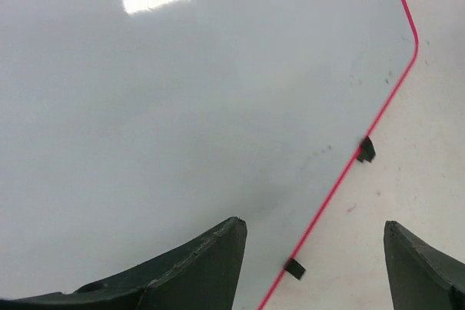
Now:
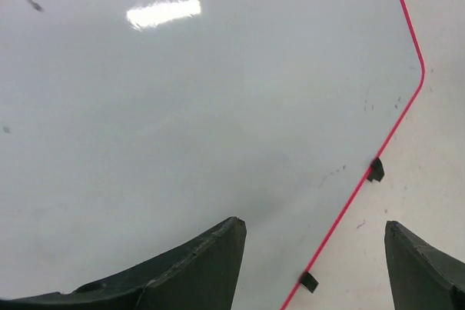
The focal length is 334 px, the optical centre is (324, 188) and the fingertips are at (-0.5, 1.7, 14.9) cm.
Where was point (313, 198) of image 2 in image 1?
[298, 181]
